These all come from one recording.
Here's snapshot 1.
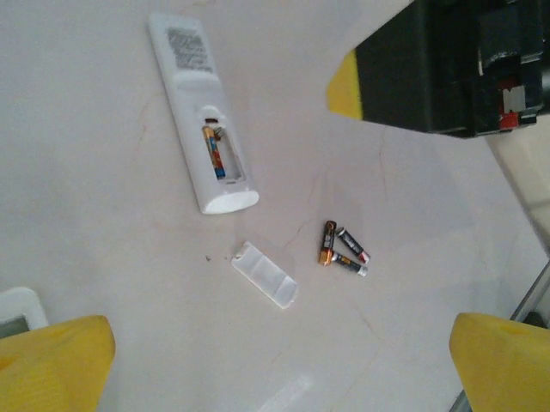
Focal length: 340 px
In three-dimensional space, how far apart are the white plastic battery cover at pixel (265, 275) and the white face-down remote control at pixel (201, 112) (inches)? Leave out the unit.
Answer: 5.6
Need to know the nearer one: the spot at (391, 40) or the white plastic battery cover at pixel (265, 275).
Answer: spot at (391, 40)
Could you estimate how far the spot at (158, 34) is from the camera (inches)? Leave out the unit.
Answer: 11.0
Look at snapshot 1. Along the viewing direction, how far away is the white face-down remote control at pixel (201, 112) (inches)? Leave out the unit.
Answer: 10.7
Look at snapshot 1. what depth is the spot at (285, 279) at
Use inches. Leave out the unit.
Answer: 11.1
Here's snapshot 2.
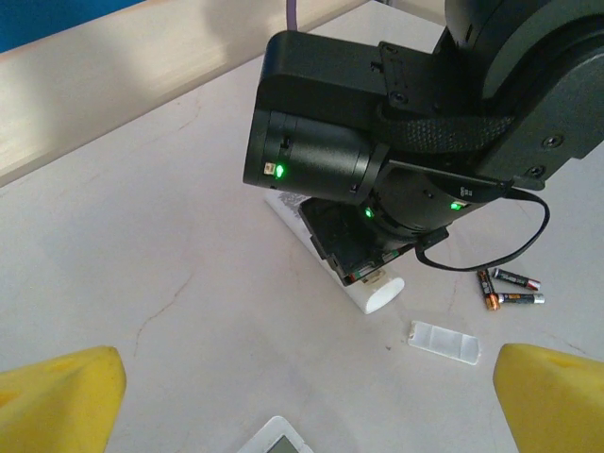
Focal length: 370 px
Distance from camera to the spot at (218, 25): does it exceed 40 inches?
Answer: Nope
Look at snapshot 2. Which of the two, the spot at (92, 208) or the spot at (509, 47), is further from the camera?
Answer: spot at (92, 208)
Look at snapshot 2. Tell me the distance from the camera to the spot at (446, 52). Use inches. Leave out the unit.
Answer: 6.8
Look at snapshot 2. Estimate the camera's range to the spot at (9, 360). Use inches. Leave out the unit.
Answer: 13.0
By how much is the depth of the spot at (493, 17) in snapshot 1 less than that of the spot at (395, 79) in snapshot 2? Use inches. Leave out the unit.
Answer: 1.3
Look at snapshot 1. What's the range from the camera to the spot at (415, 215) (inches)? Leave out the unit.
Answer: 15.9
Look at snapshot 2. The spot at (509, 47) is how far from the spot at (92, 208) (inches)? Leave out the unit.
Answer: 17.7
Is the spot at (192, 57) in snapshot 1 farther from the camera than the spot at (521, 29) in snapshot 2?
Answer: Yep
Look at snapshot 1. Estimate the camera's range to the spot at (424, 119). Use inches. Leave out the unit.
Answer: 6.0
